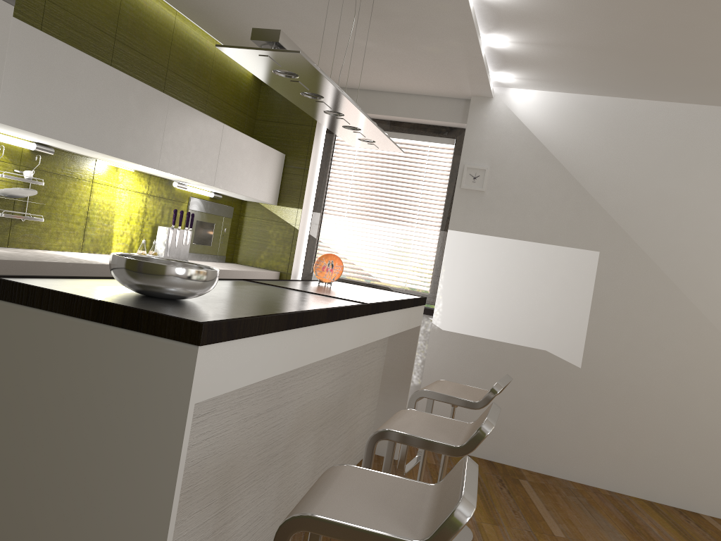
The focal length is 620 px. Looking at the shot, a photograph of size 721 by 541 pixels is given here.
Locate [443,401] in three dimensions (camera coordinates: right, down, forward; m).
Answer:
(0.41, 0.64, 3.06)

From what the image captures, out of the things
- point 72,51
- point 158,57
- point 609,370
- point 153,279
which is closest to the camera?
point 153,279

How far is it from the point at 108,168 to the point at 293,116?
1923 mm

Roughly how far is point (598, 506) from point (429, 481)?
3.65 ft

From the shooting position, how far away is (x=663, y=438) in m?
4.31

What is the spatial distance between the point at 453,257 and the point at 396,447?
4.80ft

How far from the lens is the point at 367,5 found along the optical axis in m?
3.34

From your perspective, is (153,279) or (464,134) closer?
(153,279)

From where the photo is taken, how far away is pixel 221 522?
2.22 metres

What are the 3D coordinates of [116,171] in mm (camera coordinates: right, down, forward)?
(-1475, -598, 3776)

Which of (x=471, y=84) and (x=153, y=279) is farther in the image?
(x=471, y=84)

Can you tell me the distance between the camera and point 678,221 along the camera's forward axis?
431 centimetres

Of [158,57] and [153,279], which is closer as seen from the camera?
[153,279]

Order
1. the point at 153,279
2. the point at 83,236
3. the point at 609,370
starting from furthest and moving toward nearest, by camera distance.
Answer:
1. the point at 609,370
2. the point at 83,236
3. the point at 153,279

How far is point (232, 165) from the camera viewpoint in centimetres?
443

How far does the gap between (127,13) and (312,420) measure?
101 inches

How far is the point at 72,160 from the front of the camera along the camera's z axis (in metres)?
3.42

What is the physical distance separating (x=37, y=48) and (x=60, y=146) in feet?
1.92

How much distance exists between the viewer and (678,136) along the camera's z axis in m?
4.32

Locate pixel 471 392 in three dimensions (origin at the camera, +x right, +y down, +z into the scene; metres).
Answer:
(0.57, 0.63, 3.23)

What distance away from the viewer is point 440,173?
5.09 metres

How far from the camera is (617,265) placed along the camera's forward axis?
4416 mm

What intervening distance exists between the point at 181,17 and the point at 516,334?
3.20m
